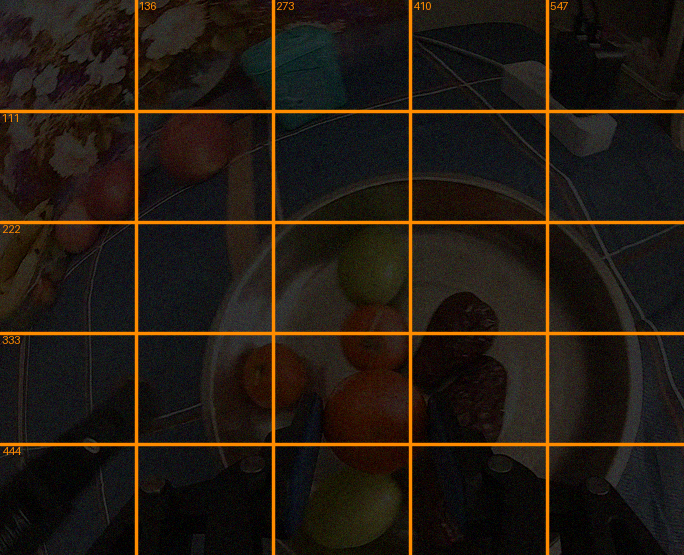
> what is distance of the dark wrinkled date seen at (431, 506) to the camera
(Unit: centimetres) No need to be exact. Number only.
12
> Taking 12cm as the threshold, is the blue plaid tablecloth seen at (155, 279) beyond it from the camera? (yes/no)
Yes.
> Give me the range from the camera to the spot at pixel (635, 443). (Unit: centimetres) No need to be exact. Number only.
11
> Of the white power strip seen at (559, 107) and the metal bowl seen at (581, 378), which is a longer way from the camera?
white power strip
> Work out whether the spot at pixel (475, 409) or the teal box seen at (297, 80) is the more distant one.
teal box seen at (297, 80)
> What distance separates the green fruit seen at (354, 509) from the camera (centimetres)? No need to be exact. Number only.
12
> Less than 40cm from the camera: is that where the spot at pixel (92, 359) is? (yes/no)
Yes.
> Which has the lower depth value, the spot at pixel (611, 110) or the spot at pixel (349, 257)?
spot at pixel (349, 257)
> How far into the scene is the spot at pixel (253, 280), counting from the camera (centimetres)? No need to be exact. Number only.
20
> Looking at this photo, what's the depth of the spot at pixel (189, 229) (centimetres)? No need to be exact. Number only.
27
